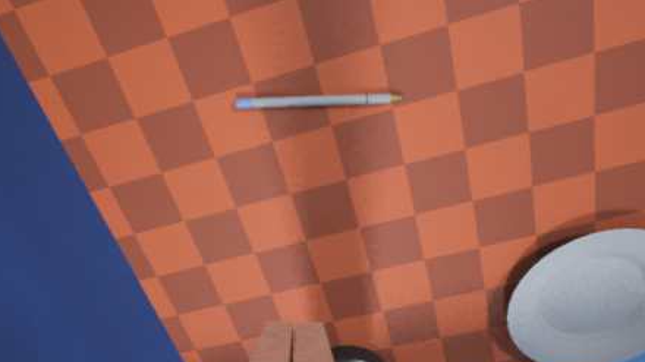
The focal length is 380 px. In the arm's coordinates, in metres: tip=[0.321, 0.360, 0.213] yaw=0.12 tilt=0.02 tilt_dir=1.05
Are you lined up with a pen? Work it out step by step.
Pen: pixel (317, 100)
Going straight down, the gripper lands at: (302, 112)
Gap right in the image ≈ 0.011 m
Gap up in the image ≈ 0.011 m
Image right, in the arm's axes = (cos(yaw), sin(yaw)) = (cos(0.12), sin(0.12)) = (0.993, 0.120)
Image up, in the arm's axes = (-sin(yaw), cos(yaw)) = (-0.120, 0.993)
Move = gap right · image right + gap up · image up = 0.011 · (0.993, 0.120) + 0.011 · (-0.120, 0.993) = (0.010, 0.012) m
Goal = tip + move = (0.321, 0.360) + (0.010, 0.012) = (0.331, 0.372) m
Length of the move = √(0.010² + 0.012²) = 0.016 m
Lined up (within 0.02 m)? 0.016 < 0.02, so yes
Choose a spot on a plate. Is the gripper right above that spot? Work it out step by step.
Plate: pixel (603, 299)
Going straight down, the gripper lands at: (302, 112)
Gap right in the image ≈ 0.281 m
Gap up in the image ≈ -0.179 m
Image right, in the arm's axes = (cos(yaw), sin(yaw)) = (cos(0.12), sin(0.12)) = (0.993, 0.120)
Image up, in the arm's axes = (-sin(yaw), cos(yaw)) = (-0.120, 0.993)
Move = gap right · image right + gap up · image up = 0.281 · (0.993, 0.120) + (-0.179) · (-0.120, 0.993) = (0.301, -0.144) m
Goal = tip + move = (0.321, 0.360) + (0.301, -0.144) = (0.622, 0.216) m
Length of the move = √(0.301² + (-0.144)²) = 0.334 m
Lined up (within 0.02 m)? 0.334 ≥ 0.02, so no
